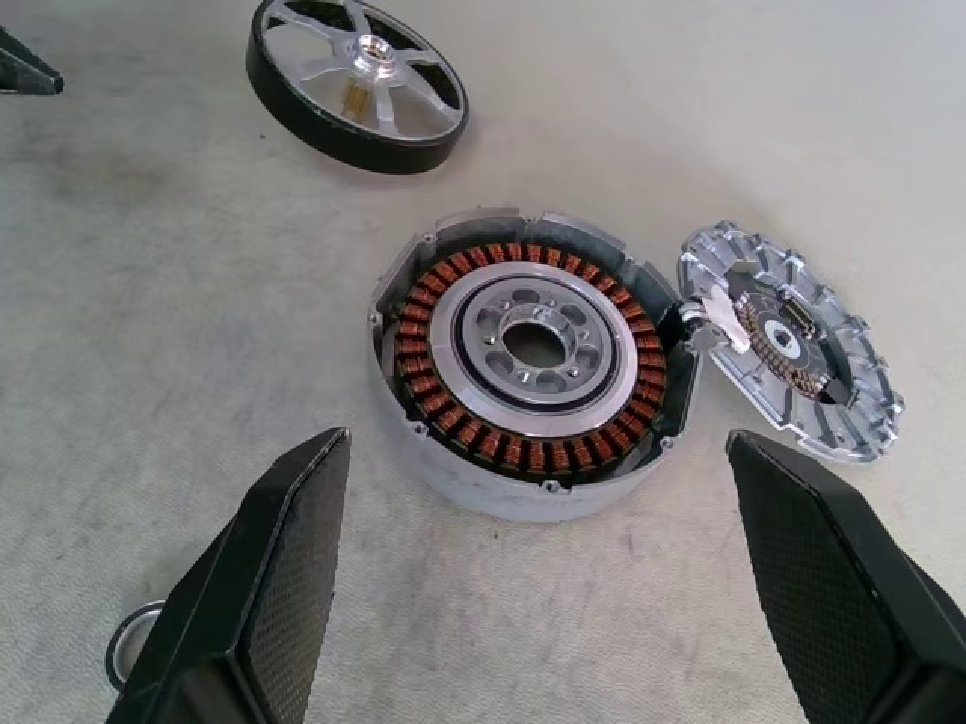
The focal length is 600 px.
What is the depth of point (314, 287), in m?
0.183
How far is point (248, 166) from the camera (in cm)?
20.3
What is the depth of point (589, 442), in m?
0.158
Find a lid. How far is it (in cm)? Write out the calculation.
Pixel: (773, 325)
Opposite edges: (688, 242), (890, 444)
Apparent size = √((890 − 688)² + (444 − 242)²) = 286 px
Physical size ≈ 9.0 cm
Distance = focal length × physical size ÷ apparent size = 600 × 9.0 ÷ 286 = 18.9 cm
